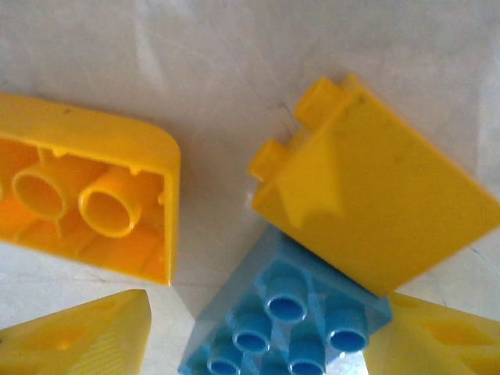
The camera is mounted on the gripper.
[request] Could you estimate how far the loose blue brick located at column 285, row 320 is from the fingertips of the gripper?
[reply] 1.1 inches
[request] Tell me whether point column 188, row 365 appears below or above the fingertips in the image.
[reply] Below
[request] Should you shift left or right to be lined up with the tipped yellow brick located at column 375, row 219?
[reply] Right
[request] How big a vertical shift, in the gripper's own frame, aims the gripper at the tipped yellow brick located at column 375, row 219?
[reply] 1.6 inches up
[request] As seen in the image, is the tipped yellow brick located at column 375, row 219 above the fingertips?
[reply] Yes
